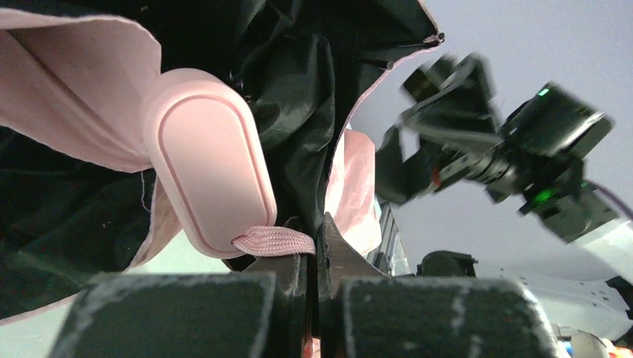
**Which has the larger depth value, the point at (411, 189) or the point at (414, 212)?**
the point at (414, 212)

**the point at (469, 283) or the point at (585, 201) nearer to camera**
the point at (469, 283)

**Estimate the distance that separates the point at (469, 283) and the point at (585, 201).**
about 40.2 centimeters

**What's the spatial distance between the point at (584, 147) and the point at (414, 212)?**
about 49.4 centimeters

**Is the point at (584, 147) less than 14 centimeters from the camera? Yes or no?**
no

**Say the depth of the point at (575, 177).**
about 32.3 centimeters

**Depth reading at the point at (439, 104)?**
about 27.7 centimeters

